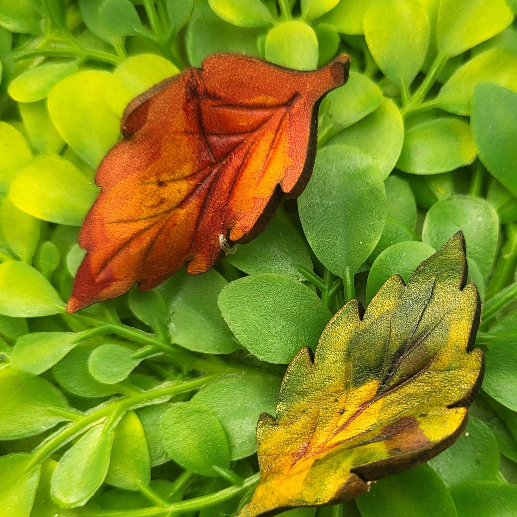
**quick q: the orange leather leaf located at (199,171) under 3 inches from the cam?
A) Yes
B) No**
B

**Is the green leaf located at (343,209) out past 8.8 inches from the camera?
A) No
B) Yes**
A

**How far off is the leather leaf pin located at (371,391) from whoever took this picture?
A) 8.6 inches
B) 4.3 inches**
B

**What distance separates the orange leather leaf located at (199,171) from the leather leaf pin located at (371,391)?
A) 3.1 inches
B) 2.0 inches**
B

